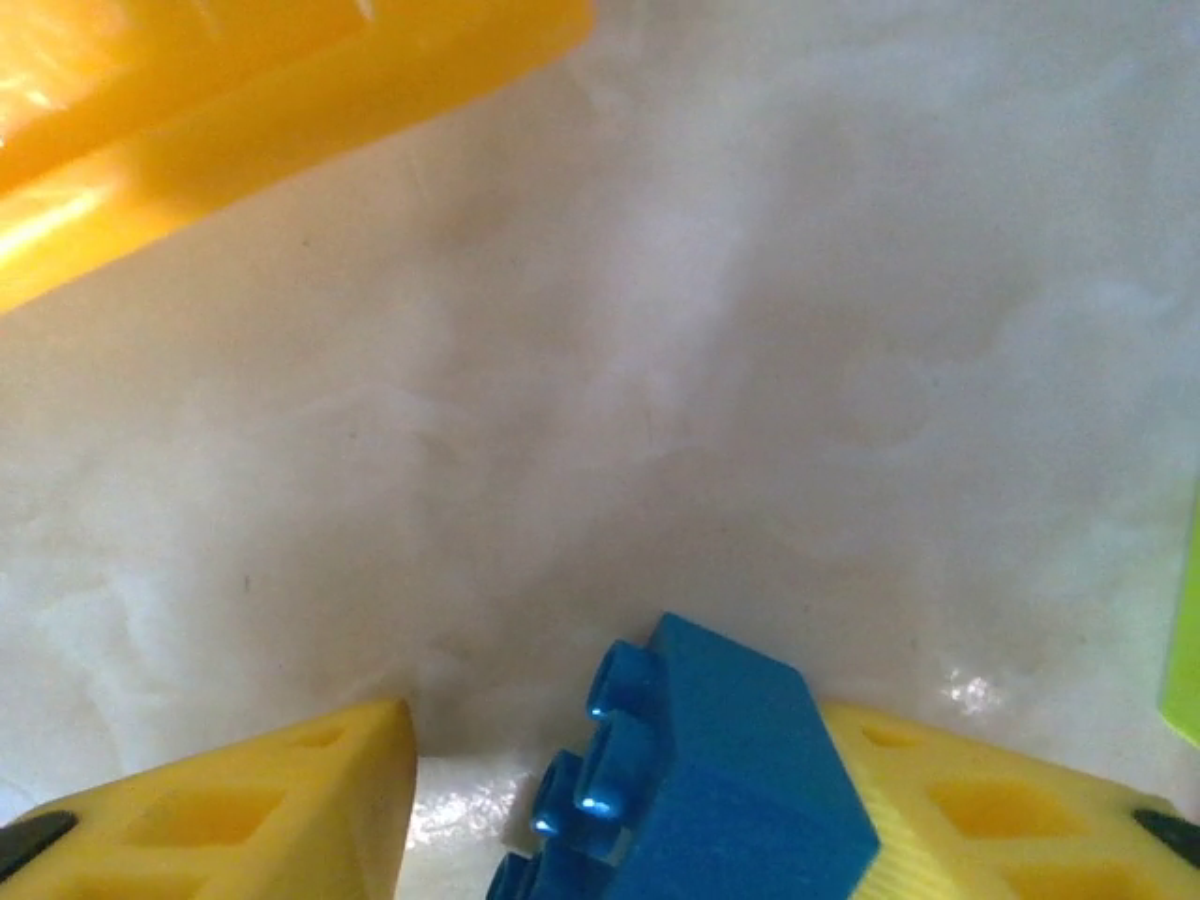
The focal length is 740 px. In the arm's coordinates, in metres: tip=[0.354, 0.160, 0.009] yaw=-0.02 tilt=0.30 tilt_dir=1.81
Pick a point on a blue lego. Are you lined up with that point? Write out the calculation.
Blue lego: pixel (732, 769)
Where the gripper would land: (605, 736)
Error right in the image ≈ 0.013 m
Error up in the image ≈ 0.013 m, after correcting for the viewing angle (in raw pixels, the point is below the landing spot)
Image right, in the arm's axes = (cos(yaw), sin(yaw)) = (cos(-0.02), sin(-0.02)) = (1.000, -0.020)
Image up, in the arm's axes = (-sin(yaw), cos(yaw)) = (0.020, 1.000)
Move = error right · image right + error up · image up = 0.013 · (1.000, -0.020) + 0.013 · (0.020, 1.000) = (0.013, 0.013) m
Target = tip + move = (0.354, 0.160) + (0.013, 0.013) = (0.367, 0.173) m
Length of the move = √(0.013² + 0.013²) = 0.018 m
Lined up (within 0.02 m)? 0.018 < 0.02, so yes
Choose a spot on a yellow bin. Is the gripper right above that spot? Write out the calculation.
Yellow bin: pixel (244, 111)
Where the gripper would land: (605, 736)
Error right in the image ≈ -0.023 m
Error up in the image ≈ 0.066 m
Image right, in the arm's axes = (cos(yaw), sin(yaw)) = (cos(-0.02), sin(-0.02)) = (1.000, -0.020)
Image up, in the arm's axes = (-sin(yaw), cos(yaw)) = (0.020, 1.000)
Move = error right · image right + error up · image up = -0.023 · (1.000, -0.020) + 0.066 · (0.020, 1.000) = (-0.022, 0.066) m
Target = tip + move = (0.354, 0.160) + (-0.022, 0.066) = (0.332, 0.226) m
Length of the move = √((-0.022)² + 0.066²) = 0.070 m
Lined up (within 0.02 m)? 0.070 ≥ 0.02, so no
